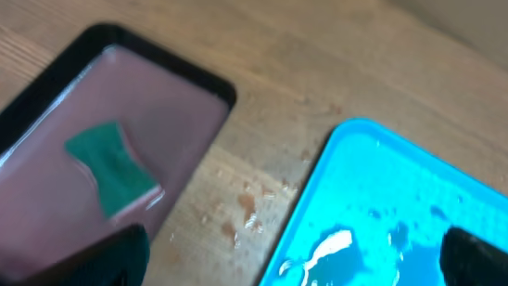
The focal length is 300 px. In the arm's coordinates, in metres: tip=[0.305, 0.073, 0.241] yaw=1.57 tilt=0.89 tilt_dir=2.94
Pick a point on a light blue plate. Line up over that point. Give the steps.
Light blue plate: pixel (385, 198)
Where the gripper would land: (237, 256)
Error right in the image: about 0.176 m
Error up in the image: about 0.069 m
Image right, in the arm's axes = (cos(yaw), sin(yaw)) = (cos(1.57), sin(1.57)) = (0.001, 1.000)
Image up, in the arm's axes = (-sin(yaw), cos(yaw)) = (-1.000, 0.001)
Move = error right * image right + error up * image up = 0.176 * (0.001, 1.000) + 0.069 * (-1.000, 0.001) = (-0.069, 0.176) m
Goal = tip + move = (0.305, 0.073) + (-0.069, 0.176) = (0.236, 0.249) m
Distance to move = sqrt((-0.069)^2 + 0.176^2) = 0.189 m
Already lined up (within 0.02 m)? 0.189 >= 0.02, so no
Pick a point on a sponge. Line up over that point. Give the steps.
Sponge: pixel (128, 187)
Where the gripper would land: (237, 256)
Error right in the image: about -0.111 m
Error up in the image: about 0.060 m
Image right, in the arm's axes = (cos(yaw), sin(yaw)) = (cos(1.57), sin(1.57)) = (0.001, 1.000)
Image up, in the arm's axes = (-sin(yaw), cos(yaw)) = (-1.000, 0.001)
Move = error right * image right + error up * image up = -0.111 * (0.001, 1.000) + 0.060 * (-1.000, 0.001) = (-0.060, -0.111) m
Goal = tip + move = (0.305, 0.073) + (-0.060, -0.111) = (0.245, -0.038) m
Distance to move = sqrt((-0.060)^2 + (-0.111)^2) = 0.126 m
Already lined up (within 0.02 m)? 0.126 >= 0.02, so no
